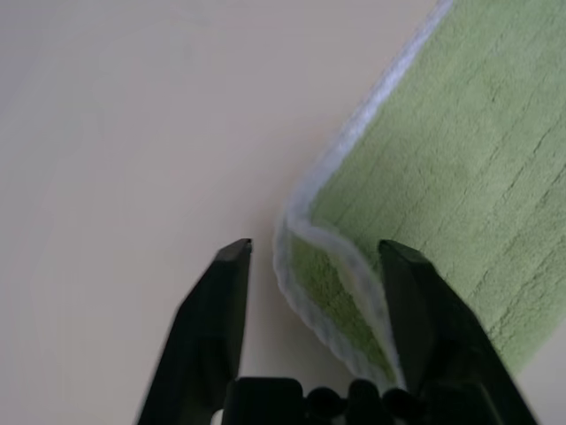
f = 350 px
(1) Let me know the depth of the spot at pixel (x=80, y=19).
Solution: around 11.0 inches
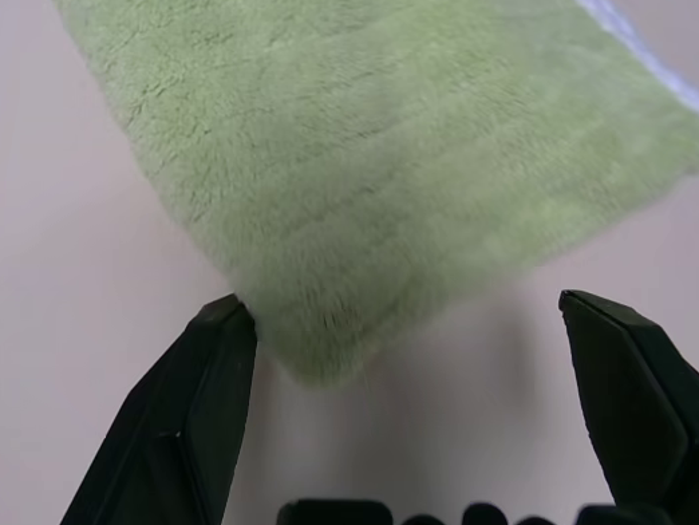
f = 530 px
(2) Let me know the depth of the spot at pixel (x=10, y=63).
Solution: around 6.1 inches
